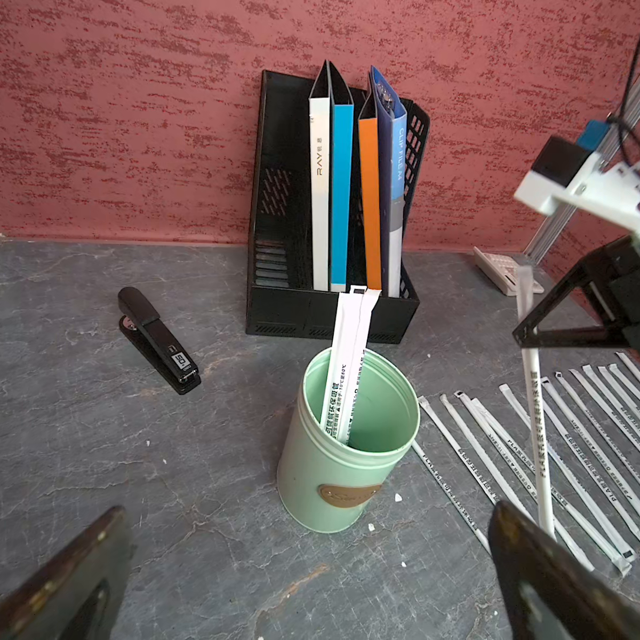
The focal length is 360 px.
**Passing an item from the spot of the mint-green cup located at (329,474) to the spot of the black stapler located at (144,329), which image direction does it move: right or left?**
left

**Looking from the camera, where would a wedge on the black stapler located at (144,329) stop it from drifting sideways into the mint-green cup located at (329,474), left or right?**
right

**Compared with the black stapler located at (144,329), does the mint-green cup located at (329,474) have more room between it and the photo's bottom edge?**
no

